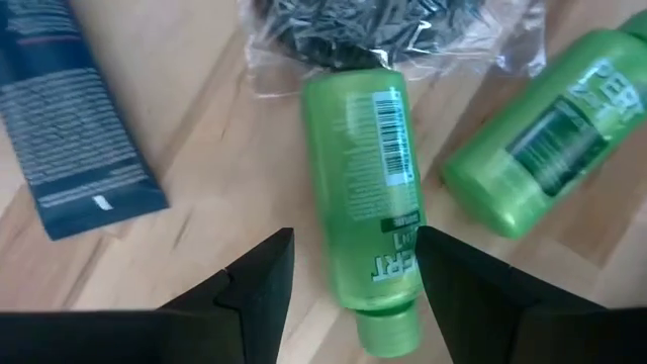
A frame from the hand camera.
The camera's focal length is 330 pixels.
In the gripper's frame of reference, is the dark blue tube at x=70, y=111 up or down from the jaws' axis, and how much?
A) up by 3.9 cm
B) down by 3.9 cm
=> A
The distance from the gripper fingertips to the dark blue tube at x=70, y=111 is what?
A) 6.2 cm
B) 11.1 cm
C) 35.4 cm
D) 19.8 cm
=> B
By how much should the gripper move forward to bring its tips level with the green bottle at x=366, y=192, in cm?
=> 0.7 cm
